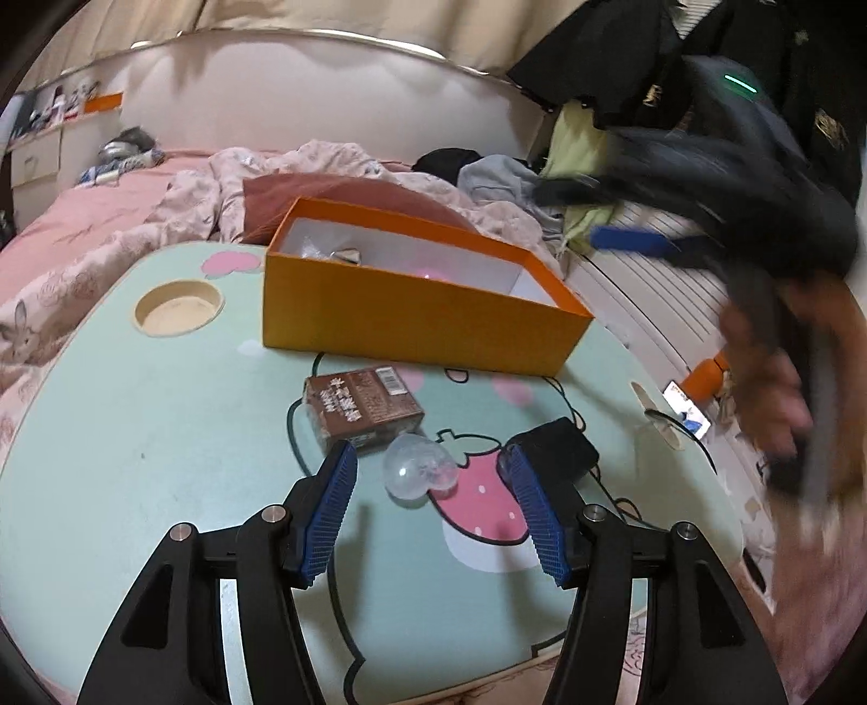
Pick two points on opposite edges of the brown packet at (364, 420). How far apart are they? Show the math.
Real size ≈ 4.4 cm
Edge pixels: (357, 369), (369, 449)
Size in the image = √((369 − 357)² + (449 − 369)²) = 81 px
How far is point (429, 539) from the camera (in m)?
0.14
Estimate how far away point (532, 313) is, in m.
0.22
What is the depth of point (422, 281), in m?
0.19
